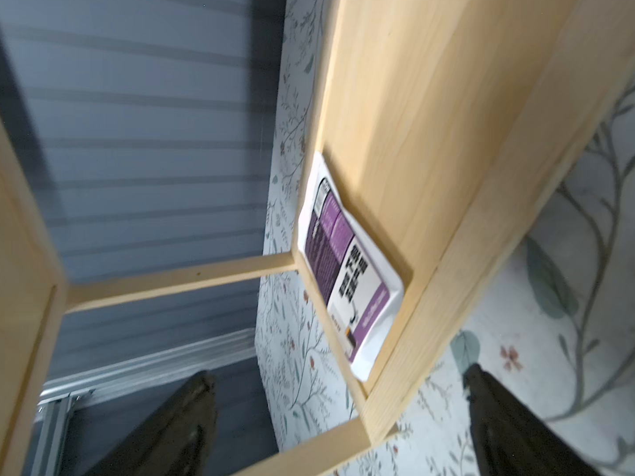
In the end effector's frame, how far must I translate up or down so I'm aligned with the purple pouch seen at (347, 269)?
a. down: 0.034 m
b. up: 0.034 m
a. down: 0.034 m
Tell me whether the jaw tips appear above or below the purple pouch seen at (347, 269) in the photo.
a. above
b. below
b. below
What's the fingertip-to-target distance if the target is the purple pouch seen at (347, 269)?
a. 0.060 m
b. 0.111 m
b. 0.111 m
